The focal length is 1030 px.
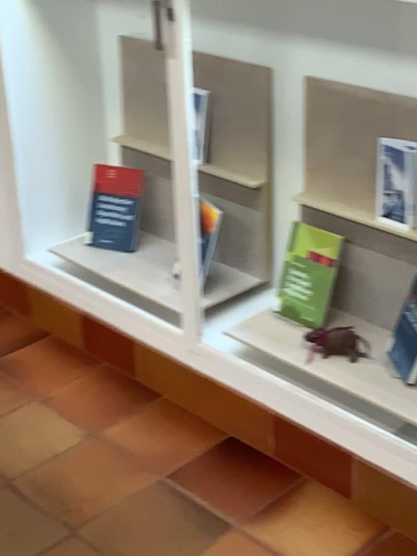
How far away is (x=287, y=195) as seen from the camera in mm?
2656

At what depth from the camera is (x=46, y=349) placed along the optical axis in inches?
117

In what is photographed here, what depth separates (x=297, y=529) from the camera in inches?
89.1

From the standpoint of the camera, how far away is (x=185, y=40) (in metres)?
2.29

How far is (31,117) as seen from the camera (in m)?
3.04

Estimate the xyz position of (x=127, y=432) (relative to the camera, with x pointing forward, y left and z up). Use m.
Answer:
(2.61, 0.20, -0.38)

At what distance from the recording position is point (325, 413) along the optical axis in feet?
7.83

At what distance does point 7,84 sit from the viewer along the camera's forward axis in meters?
2.89

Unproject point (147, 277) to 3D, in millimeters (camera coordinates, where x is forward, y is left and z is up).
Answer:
(2906, 172, 2)

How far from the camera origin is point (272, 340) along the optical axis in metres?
2.57

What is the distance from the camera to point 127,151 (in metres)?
3.12
